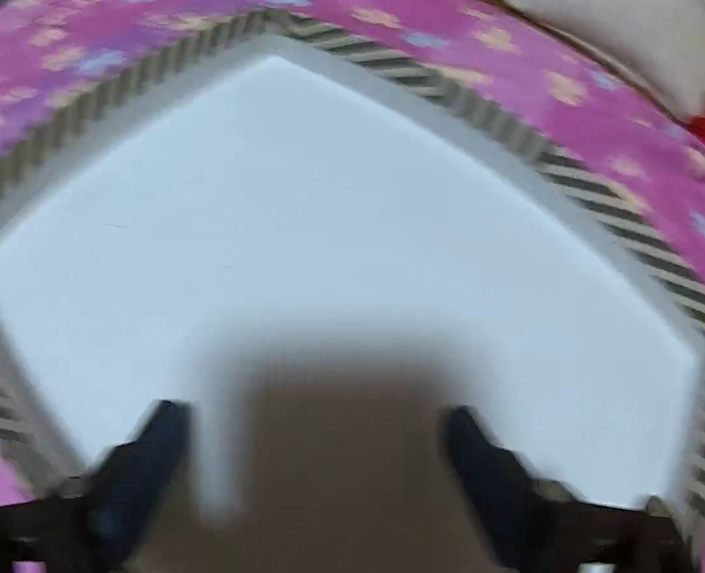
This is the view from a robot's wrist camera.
less depth (pixel (167, 570) vs pixel (413, 347)):
Pixel (167, 570).
d_depth(pixel (431, 19), pixel (578, 434)):
0.188 meters.
farther from lens, pixel (390, 227) or pixel (134, 331):
Pixel (390, 227).
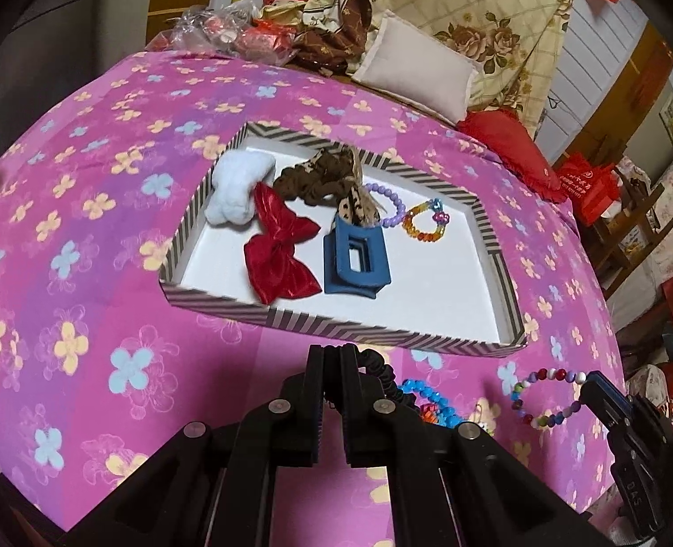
farther from lens, pixel (135, 460) or pixel (435, 272):
Pixel (435, 272).
